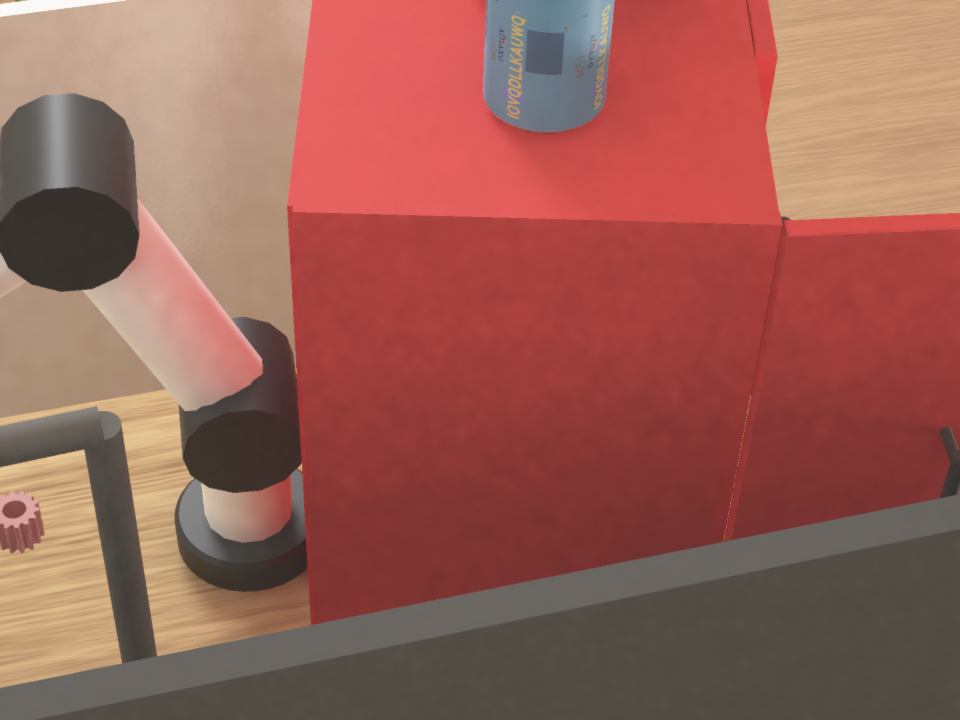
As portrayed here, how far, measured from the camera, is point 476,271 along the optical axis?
110.6 cm

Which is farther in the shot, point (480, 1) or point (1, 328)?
point (1, 328)

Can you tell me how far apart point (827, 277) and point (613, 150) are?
146 millimetres

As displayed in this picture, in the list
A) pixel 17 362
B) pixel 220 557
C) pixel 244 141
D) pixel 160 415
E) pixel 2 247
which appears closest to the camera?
pixel 2 247

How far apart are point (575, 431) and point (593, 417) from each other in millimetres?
17

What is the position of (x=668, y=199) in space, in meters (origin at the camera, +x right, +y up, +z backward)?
(0.108, 0.092, -1.093)

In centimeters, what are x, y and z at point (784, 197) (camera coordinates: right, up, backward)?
(46.1, 24.6, -287.7)

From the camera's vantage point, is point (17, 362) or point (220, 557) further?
point (17, 362)

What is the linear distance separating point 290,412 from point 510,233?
364mm

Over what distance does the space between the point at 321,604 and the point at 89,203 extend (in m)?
0.326

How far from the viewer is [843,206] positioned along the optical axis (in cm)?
286.6

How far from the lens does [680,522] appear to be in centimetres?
126.4

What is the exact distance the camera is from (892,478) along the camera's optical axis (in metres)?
1.235

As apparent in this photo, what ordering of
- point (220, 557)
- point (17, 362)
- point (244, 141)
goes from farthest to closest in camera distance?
point (17, 362), point (244, 141), point (220, 557)

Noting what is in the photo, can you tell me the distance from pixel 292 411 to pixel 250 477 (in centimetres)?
6.4

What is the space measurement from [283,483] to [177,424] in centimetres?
19.1

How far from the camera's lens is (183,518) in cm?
151.0

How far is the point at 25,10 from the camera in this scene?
1.776m

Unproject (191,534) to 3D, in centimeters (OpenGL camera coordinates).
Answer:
(-22.8, -13.8, -149.9)

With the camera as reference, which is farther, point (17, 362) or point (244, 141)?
point (17, 362)

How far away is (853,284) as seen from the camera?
110.6 centimetres

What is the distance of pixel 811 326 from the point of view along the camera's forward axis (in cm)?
112.7

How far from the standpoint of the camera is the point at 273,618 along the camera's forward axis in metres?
1.486
